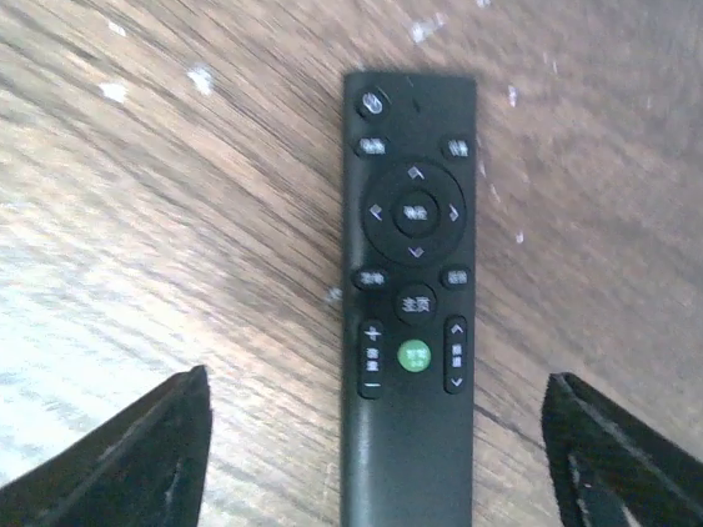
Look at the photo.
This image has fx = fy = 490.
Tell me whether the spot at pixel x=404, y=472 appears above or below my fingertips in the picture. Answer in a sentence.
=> In the picture, the spot at pixel x=404, y=472 is below the fingertips.
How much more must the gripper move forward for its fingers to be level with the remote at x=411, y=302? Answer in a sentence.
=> The remote at x=411, y=302 lies ahead of the gripper tips, along the gripper axis, by 4.2 centimeters.
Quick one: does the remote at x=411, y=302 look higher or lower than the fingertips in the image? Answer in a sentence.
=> The remote at x=411, y=302 is higher in the image.
